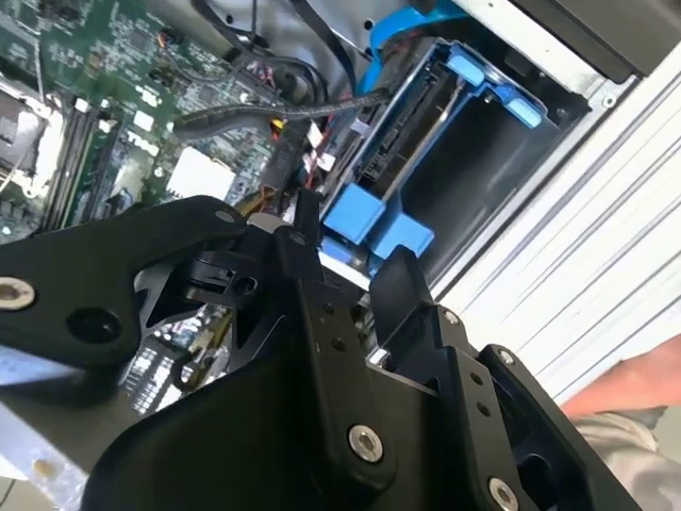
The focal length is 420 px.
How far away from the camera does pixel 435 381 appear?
0.102 meters

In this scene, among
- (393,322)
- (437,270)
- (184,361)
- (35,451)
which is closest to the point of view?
(35,451)

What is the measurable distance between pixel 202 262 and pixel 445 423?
66 mm

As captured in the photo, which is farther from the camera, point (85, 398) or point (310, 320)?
point (310, 320)

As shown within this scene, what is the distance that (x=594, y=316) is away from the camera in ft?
1.328

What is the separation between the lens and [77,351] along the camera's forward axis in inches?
2.43

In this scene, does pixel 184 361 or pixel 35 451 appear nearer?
pixel 35 451

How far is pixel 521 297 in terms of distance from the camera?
40.1 centimetres

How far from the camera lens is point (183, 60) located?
1.019ft

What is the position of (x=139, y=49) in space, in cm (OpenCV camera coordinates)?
(-14.7, -15.1, 30.9)

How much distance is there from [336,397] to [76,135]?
1.146 feet

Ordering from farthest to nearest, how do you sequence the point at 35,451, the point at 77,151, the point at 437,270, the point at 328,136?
the point at 77,151, the point at 328,136, the point at 437,270, the point at 35,451

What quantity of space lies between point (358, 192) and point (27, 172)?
0.321 meters

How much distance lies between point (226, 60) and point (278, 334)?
10.95 inches

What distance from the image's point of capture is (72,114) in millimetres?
324

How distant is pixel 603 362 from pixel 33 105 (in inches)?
22.64

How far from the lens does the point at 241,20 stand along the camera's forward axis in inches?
11.97

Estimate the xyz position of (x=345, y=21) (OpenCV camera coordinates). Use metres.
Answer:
(0.003, -0.122, 0.221)

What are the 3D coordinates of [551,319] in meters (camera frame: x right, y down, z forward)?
(0.208, 0.065, 0.410)

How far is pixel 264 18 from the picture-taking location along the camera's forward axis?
0.989 ft

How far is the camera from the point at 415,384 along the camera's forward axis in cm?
9.7

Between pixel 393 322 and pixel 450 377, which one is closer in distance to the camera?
pixel 450 377

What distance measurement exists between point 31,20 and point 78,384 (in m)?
0.360
